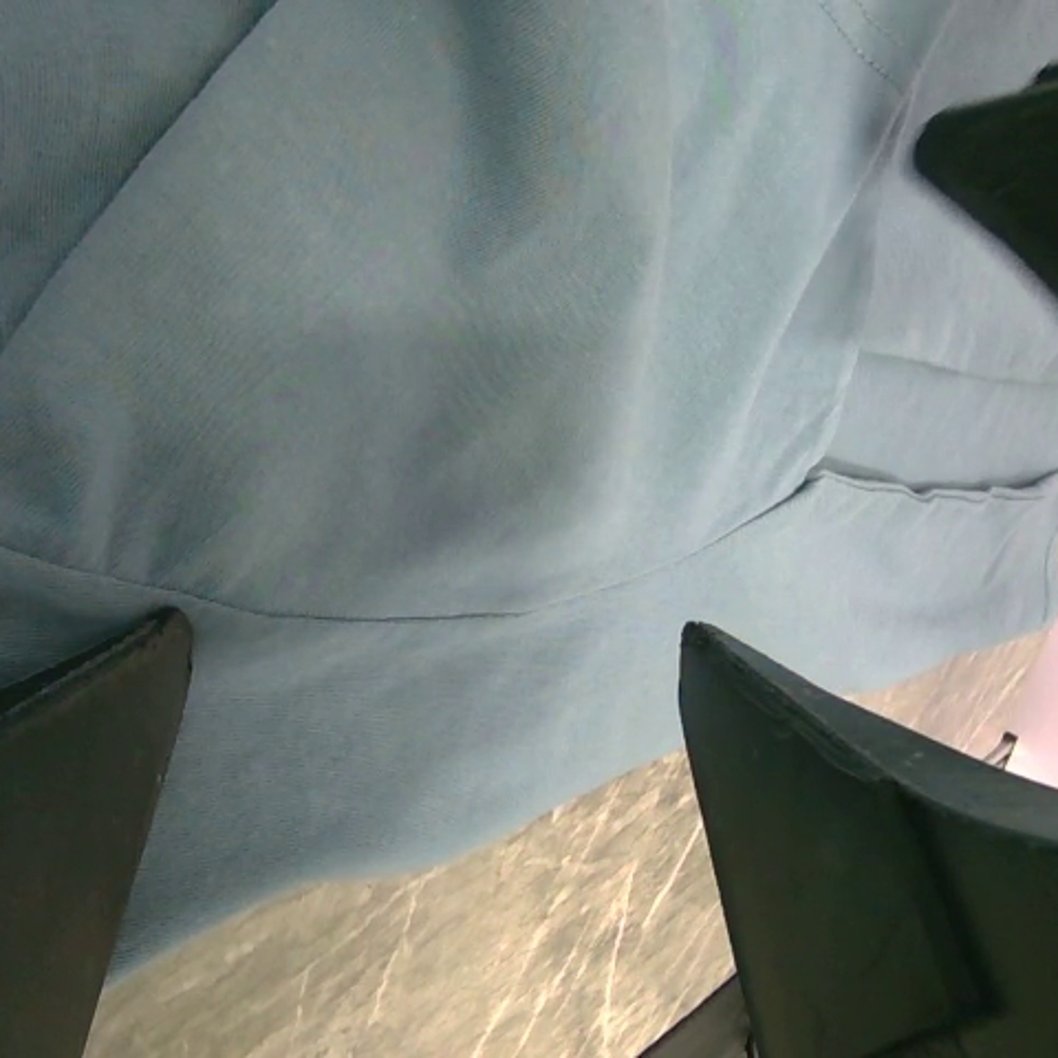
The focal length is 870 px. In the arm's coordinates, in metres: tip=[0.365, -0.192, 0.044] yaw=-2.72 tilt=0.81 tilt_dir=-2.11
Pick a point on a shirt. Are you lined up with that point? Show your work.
Shirt: at (419, 375)
Going straight down, the gripper lands at: (337, 576)
Gap right in the picture ≈ 0.021 m
Gap up in the picture ≈ 0.037 m
Picture right, in the arm's axes = (cos(yaw), sin(yaw)) = (cos(-2.72), sin(-2.72)) = (-0.912, -0.409)
Picture up, in the arm's axes = (-sin(yaw), cos(yaw)) = (0.409, -0.912)
Move = gap right × picture right + gap up × picture up = 0.021 × (-0.912, -0.409) + 0.037 × (0.409, -0.912) = (-0.004, -0.042) m
Goal = tip + move = (0.365, -0.192) + (-0.004, -0.042) = (0.361, -0.234) m
Distance to move = √((-0.004)² + (-0.042)²) = 0.042 m
Lined up (within 0.02 m)? 0.042 ≥ 0.02, so no
